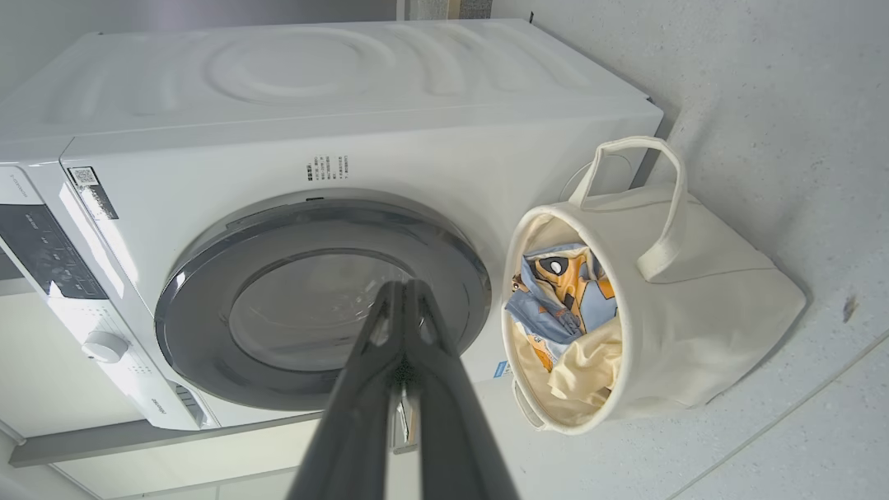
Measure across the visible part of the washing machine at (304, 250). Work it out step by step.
Physical span ≈ 67.9 cm
Edges: (295, 26), (312, 411)
Apparent span = sqrt((312 - 295)^2 + (411 - 26)^2) = 385 px
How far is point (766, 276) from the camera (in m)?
0.410
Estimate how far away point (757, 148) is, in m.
0.460
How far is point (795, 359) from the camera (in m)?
0.431
